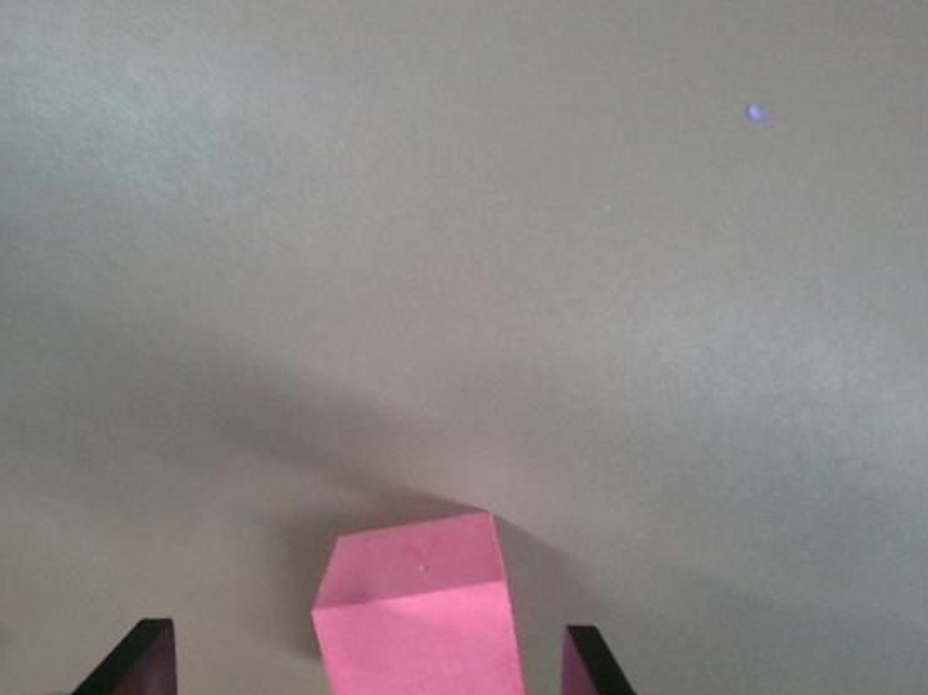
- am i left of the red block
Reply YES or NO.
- YES
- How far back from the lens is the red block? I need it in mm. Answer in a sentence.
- Seen from the camera, the red block lies at a depth of 198mm.
